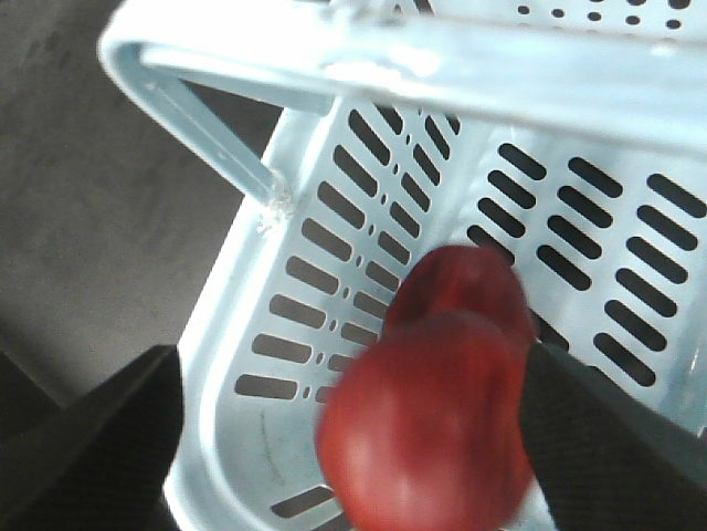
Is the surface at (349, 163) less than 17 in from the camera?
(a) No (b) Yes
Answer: b
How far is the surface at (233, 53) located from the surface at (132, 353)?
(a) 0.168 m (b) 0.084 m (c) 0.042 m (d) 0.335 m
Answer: d
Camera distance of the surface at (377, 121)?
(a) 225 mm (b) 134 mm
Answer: a
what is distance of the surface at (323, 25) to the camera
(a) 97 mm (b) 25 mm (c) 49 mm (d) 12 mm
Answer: a
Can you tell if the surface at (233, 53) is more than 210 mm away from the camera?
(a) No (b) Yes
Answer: a
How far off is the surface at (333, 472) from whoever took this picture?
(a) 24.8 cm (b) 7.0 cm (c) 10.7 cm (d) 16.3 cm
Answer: d
